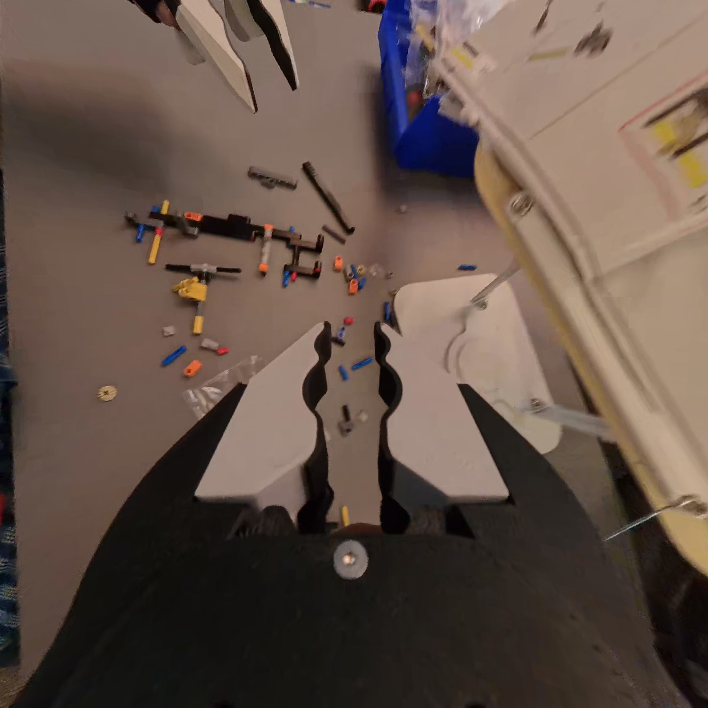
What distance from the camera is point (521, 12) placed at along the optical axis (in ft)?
0.717

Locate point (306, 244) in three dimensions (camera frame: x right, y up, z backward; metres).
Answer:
(-0.053, 0.122, -0.330)

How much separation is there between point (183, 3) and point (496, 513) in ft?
1.054

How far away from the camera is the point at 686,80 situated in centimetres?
13.9

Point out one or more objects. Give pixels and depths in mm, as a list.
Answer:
- black frame sub-assembly (237,226): 317 mm
- yellow joint (191,289): 282 mm
- table (96,134): 312 mm

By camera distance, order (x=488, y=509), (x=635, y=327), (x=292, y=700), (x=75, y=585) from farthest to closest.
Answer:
(x=75, y=585) > (x=635, y=327) > (x=488, y=509) > (x=292, y=700)

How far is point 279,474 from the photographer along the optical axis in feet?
0.219

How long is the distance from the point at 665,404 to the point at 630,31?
19.7 centimetres

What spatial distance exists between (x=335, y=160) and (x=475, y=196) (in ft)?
0.658

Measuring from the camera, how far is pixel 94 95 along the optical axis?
32.2cm

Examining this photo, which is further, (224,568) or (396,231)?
(396,231)

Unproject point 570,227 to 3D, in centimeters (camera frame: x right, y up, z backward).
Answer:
(11.8, 6.9, -16.2)

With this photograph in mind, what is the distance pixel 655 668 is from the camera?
0.042 m

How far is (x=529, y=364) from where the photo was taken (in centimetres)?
36.5

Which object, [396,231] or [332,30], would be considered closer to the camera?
[396,231]

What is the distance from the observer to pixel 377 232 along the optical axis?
36.6 centimetres

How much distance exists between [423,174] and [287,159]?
18.1cm

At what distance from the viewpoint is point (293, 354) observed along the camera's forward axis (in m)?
0.107
